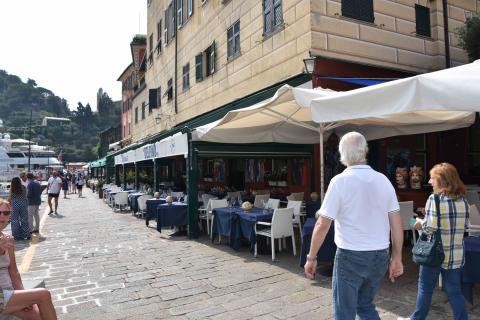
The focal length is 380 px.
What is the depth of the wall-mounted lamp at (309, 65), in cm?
875.0
